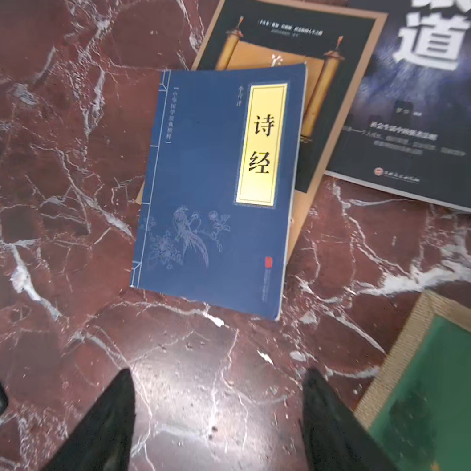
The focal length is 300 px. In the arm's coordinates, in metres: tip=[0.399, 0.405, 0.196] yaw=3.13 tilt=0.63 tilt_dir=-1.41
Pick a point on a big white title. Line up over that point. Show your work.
Big white title: at (432, 36)
Where the gripper would land: (240, 313)
Error right in the picture ≈ 0.160 m
Error up in the picture ≈ 0.209 m
Picture right, in the arm's axes = (cos(yaw), sin(yaw)) = (cos(3.13), sin(3.13)) = (-1.000, 0.012)
Picture up, in the arm's axes = (-sin(yaw), cos(yaw)) = (-0.012, -1.000)
Move = error right × picture right + error up × picture up = 0.160 × (-1.000, 0.012) + 0.209 × (-0.012, -1.000) = (-0.163, -0.207) m
Target = tip + move = (0.399, 0.405) + (-0.163, -0.207) = (0.236, 0.198) m
Distance to move = √((-0.163)² + (-0.207)²) = 0.263 m
Lined up before moving (within 0.02 m)? 0.263 ≥ 0.02, so no
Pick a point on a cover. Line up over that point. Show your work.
Cover: at (435, 119)
Where the gripper would land: (240, 313)
Error right in the picture ≈ 0.155 m
Error up in the picture ≈ 0.141 m
Picture right, in the arm's axes = (cos(yaw), sin(yaw)) = (cos(3.13), sin(3.13)) = (-1.000, 0.012)
Picture up, in the arm's axes = (-sin(yaw), cos(yaw)) = (-0.012, -1.000)
Move = error right × picture right + error up × picture up = 0.155 × (-1.000, 0.012) + 0.141 × (-0.012, -1.000) = (-0.157, -0.139) m
Target = tip + move = (0.399, 0.405) + (-0.157, -0.139) = (0.242, 0.266) m
Distance to move = √((-0.157)² + (-0.139)²) = 0.210 m
Lined up before moving (within 0.02 m)? 0.210 ≥ 0.02, so no
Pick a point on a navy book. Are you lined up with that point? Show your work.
Navy book: at (216, 207)
Where the gripper would land: (240, 313)
Error right in the picture ≈ -0.020 m
Error up in the picture ≈ 0.079 m
Picture right, in the arm's axes = (cos(yaw), sin(yaw)) = (cos(3.13), sin(3.13)) = (-1.000, 0.012)
Picture up, in the arm's axes = (-sin(yaw), cos(yaw)) = (-0.012, -1.000)
Move = error right × picture right + error up × picture up = -0.020 × (-1.000, 0.012) + 0.079 × (-0.012, -1.000) = (0.019, -0.079) m
Target = tip + move = (0.399, 0.405) + (0.019, -0.079) = (0.418, 0.326) m
Distance to move = √(0.019² + (-0.079)²) = 0.081 m
Lined up (within 0.02 m)? 0.081 ≥ 0.02, so no
